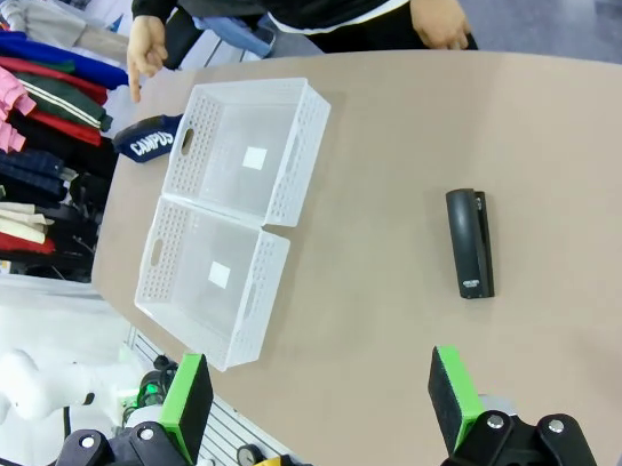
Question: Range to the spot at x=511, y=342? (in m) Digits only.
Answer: 0.399

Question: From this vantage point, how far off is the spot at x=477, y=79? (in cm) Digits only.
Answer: 46.9

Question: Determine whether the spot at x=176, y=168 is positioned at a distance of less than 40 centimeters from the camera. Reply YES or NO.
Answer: NO.

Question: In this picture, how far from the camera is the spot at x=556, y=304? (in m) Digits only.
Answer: 0.375

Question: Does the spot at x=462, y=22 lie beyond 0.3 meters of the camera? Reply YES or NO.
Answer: YES.

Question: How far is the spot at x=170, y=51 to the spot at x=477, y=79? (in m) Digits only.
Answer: 2.009

